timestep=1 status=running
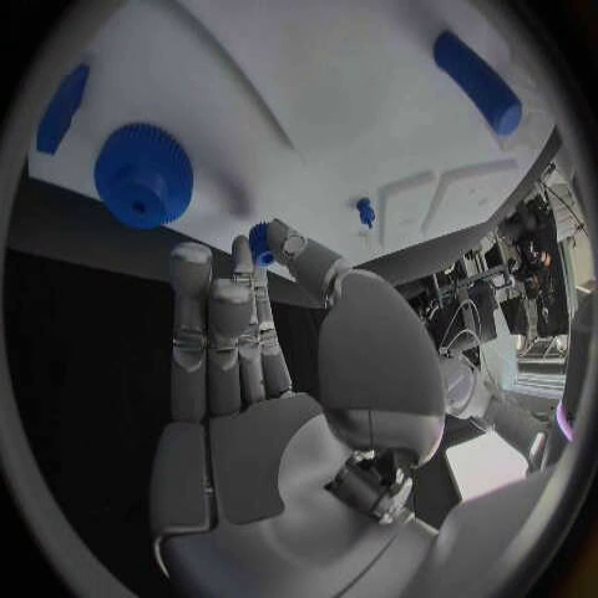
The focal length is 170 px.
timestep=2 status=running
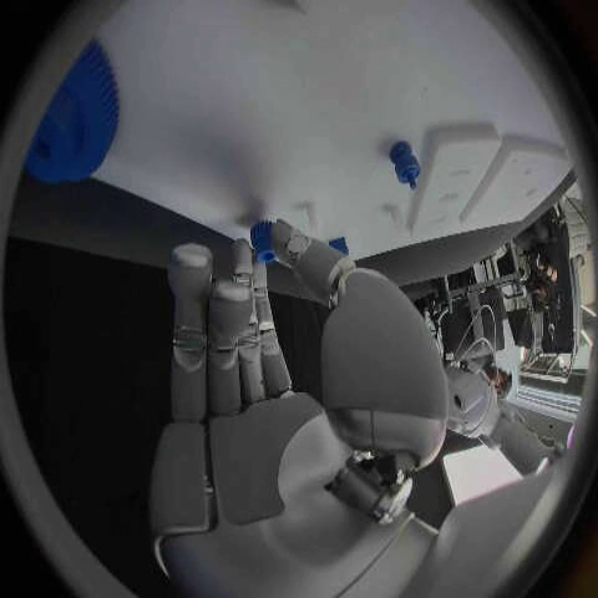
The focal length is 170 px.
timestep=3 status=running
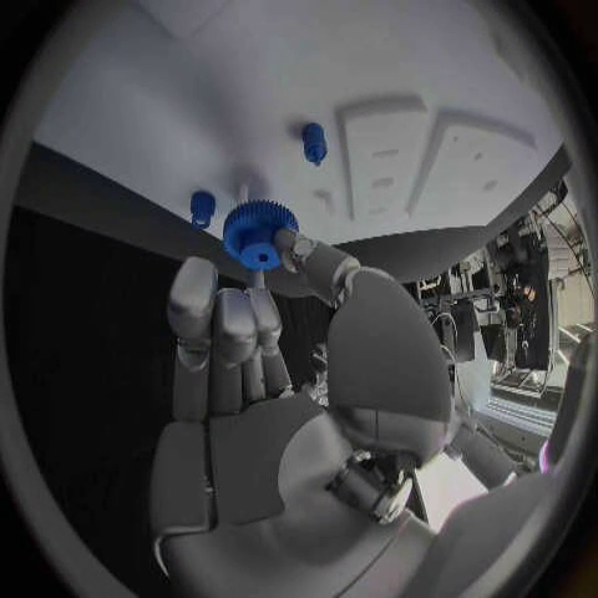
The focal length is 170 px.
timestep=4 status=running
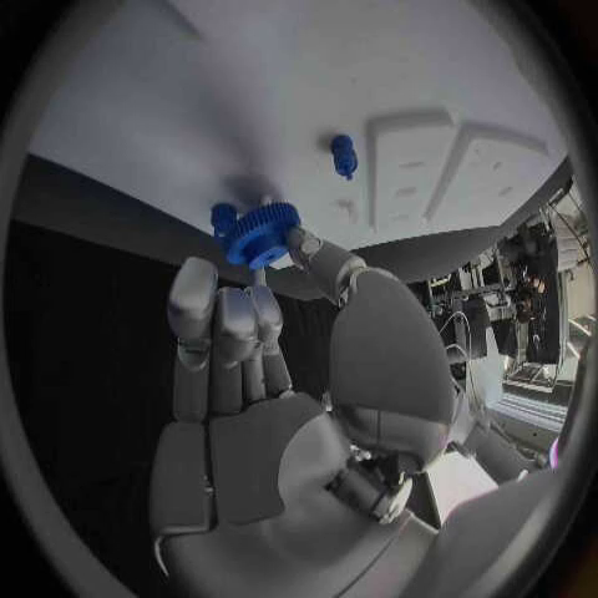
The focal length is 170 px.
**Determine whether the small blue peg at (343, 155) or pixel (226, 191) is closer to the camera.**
small blue peg at (343, 155)

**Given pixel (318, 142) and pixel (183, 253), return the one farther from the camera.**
pixel (183, 253)

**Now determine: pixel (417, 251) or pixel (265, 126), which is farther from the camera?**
pixel (417, 251)

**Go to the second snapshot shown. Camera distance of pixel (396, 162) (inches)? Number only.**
2.7

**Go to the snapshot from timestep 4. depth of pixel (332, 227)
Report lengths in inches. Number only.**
7.0

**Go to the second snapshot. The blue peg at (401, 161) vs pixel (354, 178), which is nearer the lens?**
blue peg at (401, 161)

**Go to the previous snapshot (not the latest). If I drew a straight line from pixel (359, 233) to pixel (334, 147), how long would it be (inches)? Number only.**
5.1

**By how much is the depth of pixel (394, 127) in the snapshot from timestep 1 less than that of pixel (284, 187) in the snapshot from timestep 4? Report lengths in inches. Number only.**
1.9

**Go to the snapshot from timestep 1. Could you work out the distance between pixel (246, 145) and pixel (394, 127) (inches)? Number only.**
3.4

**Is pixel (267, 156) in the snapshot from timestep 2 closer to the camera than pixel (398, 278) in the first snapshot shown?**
yes

